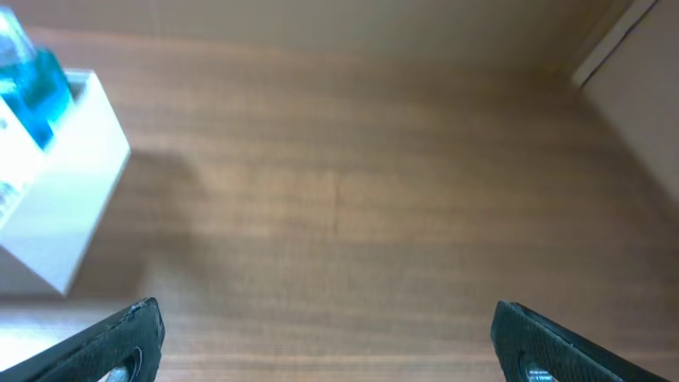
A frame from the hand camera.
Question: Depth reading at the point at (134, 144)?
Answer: That's 16.8 inches.

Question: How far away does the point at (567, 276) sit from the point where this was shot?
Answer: It's roughly 15.2 inches from the lens.

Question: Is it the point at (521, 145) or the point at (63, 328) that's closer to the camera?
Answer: The point at (63, 328) is closer to the camera.

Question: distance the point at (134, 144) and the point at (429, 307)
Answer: That's roughly 15.5 inches.

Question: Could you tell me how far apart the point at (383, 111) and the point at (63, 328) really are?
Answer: Close to 18.0 inches.

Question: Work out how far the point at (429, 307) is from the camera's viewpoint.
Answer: Roughly 13.4 inches.

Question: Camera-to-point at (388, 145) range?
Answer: It's roughly 19.1 inches from the lens.

